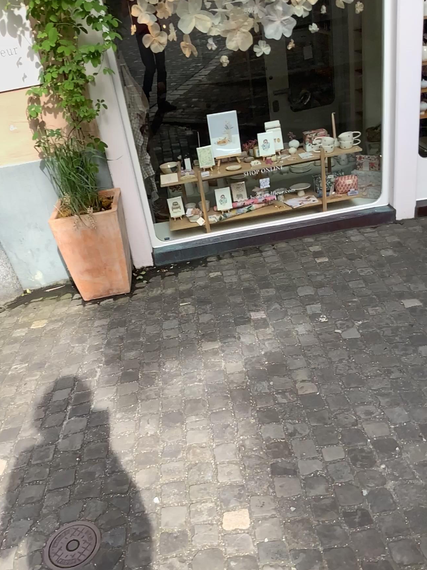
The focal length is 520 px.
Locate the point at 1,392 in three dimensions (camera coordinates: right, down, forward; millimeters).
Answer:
(-1097, 554, 2688)

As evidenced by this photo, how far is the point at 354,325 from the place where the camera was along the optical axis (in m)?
2.78

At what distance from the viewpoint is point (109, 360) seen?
2782mm

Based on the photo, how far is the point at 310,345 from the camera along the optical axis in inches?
105

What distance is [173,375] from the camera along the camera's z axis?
8.43 ft

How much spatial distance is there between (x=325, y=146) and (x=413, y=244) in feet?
3.30

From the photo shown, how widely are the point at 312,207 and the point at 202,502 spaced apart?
8.98 ft

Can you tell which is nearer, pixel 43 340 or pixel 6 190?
pixel 43 340

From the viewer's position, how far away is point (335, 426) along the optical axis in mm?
2122

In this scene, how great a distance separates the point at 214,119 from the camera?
13.1ft

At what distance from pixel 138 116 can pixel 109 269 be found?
190 centimetres

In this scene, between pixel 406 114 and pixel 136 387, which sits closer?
pixel 136 387

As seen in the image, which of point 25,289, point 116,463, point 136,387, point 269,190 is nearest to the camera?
point 116,463

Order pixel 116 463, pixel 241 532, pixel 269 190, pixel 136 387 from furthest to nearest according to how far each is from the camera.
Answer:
pixel 269 190 → pixel 136 387 → pixel 116 463 → pixel 241 532

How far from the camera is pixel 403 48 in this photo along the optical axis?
332 centimetres

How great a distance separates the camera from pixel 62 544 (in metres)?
1.74

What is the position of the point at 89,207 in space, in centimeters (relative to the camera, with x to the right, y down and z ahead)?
(-78, -48, 325)

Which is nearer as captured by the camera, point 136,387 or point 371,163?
point 136,387

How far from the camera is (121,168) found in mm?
4137

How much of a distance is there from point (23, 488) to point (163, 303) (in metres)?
1.50

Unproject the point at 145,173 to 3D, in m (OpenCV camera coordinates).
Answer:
(-0.59, -0.98, 4.56)

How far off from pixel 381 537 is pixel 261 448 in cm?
54

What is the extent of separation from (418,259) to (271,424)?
1.74 meters
